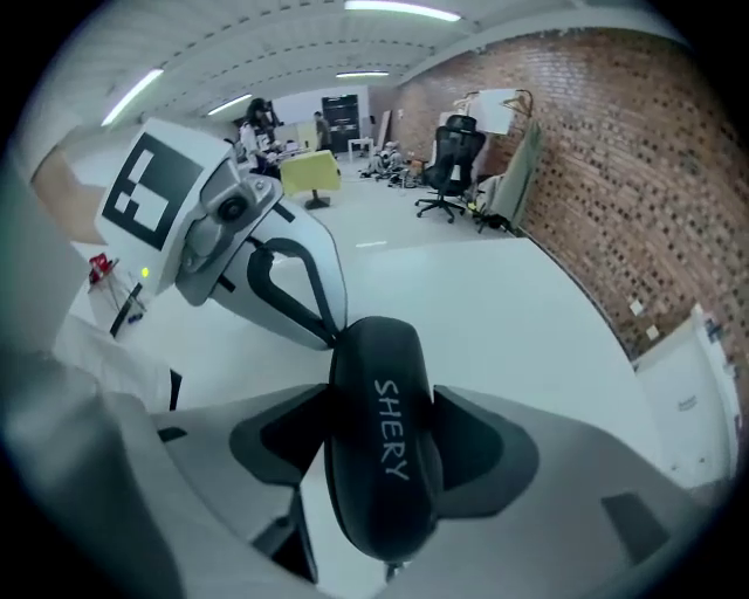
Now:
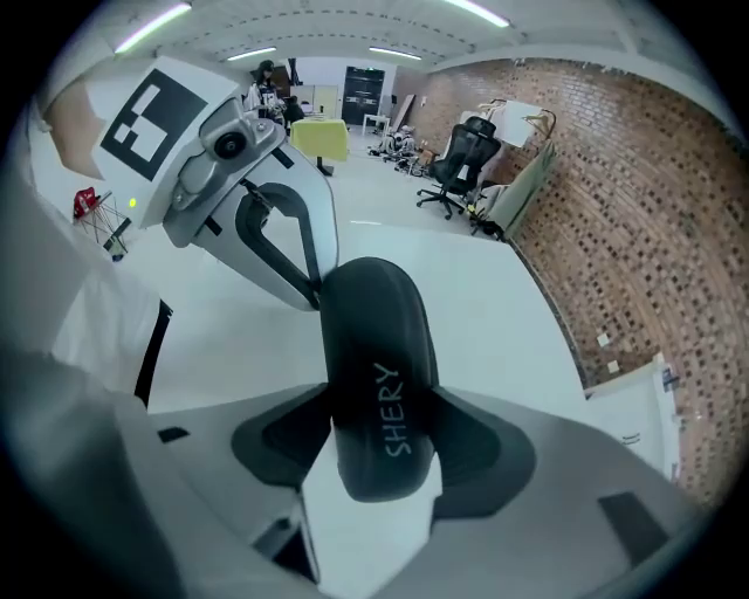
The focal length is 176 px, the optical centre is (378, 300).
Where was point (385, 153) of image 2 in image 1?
[376, 173]
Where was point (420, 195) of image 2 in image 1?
[419, 206]
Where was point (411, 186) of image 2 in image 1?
[407, 199]
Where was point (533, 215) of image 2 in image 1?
[535, 198]
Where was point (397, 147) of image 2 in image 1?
[386, 165]
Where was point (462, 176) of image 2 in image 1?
[456, 176]
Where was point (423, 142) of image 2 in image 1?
[409, 153]
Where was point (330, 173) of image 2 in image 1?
[327, 204]
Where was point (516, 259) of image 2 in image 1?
[540, 252]
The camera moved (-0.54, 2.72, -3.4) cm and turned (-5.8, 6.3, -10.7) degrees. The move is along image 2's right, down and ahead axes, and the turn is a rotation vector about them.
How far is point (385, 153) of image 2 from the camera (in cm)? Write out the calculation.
Same point in image 1: (376, 173)
Lens distortion: too large to triangulate
Depth ≈ 337.4 cm
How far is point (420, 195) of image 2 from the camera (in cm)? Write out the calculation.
Same point in image 1: (419, 206)
Lens distortion: too large to triangulate
Depth ≈ 221.9 cm
